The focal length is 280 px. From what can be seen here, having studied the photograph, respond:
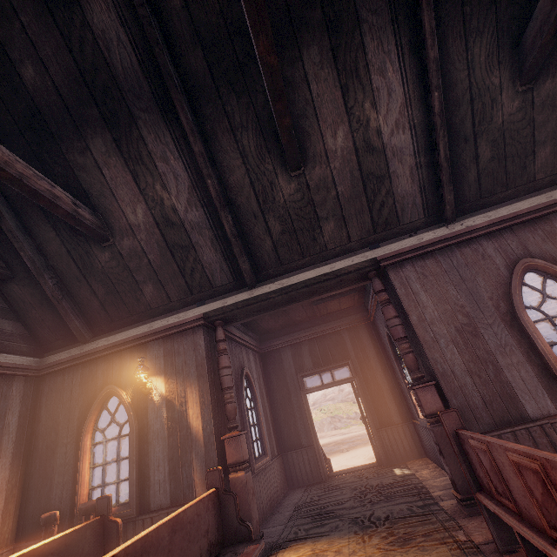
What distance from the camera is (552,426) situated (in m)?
3.81

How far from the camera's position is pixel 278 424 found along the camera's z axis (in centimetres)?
834

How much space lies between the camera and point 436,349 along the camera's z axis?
454cm

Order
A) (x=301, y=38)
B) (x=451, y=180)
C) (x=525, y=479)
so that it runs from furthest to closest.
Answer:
1. (x=451, y=180)
2. (x=301, y=38)
3. (x=525, y=479)

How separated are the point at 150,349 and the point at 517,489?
582cm

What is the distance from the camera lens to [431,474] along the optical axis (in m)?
5.73

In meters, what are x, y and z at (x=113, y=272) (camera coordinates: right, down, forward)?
(-3.45, -0.12, 5.83)

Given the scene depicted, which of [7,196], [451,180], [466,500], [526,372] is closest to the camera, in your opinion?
[466,500]

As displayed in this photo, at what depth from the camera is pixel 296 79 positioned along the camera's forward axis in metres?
4.63

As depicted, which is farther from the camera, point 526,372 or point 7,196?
point 7,196

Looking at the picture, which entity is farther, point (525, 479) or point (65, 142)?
point (65, 142)

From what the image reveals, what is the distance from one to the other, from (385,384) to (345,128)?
6805 millimetres

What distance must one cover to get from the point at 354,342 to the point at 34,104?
9145 millimetres

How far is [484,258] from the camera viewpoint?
4.92 metres

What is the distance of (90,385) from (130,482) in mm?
2118

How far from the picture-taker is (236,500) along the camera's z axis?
11.6 feet

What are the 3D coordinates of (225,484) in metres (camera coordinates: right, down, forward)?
(-0.89, 3.47, 4.70)

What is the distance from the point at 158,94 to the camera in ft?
15.5

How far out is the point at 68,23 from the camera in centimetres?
438

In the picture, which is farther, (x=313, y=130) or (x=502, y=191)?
(x=502, y=191)

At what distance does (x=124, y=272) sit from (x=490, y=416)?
22.6 ft

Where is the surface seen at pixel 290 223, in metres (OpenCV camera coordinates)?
(0.23, -1.08, 5.46)

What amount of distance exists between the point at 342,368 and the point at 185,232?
42.0 m
